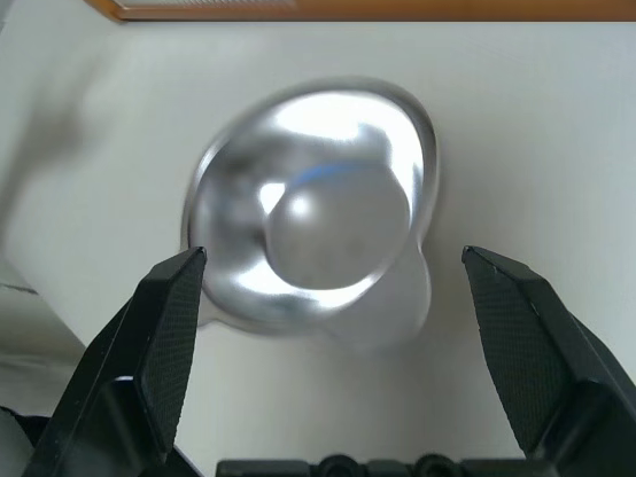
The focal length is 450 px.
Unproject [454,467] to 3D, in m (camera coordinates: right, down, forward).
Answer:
(0.019, 0.032, 0.063)

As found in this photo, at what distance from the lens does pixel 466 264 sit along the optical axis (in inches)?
4.41

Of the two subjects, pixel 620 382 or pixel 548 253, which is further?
pixel 548 253

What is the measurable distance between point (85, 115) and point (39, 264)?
147 millimetres

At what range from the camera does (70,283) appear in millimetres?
360

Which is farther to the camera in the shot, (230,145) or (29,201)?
(29,201)

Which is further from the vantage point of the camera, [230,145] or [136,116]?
[136,116]

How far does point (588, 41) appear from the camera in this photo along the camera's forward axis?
0.656 feet

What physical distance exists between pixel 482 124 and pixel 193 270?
16.4 centimetres

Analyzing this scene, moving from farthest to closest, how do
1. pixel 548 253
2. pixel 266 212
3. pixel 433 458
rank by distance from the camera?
1. pixel 266 212
2. pixel 548 253
3. pixel 433 458

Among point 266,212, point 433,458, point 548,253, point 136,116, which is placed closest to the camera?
point 433,458

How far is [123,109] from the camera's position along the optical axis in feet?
1.280

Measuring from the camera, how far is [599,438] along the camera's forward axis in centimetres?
6.8

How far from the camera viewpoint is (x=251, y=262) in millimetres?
230

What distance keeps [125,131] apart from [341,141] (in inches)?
9.45

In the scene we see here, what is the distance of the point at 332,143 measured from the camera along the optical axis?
0.226 metres

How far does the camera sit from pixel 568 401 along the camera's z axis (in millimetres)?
70

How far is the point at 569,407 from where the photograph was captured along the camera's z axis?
70mm

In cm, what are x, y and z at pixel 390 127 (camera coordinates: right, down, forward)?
(3.4, -5.2, 21.5)

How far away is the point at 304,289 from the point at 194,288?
120 millimetres

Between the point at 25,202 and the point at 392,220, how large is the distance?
1.295ft

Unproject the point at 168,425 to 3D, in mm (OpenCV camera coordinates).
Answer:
(-26, 32, 76)

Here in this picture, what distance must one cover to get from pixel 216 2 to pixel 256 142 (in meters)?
0.163
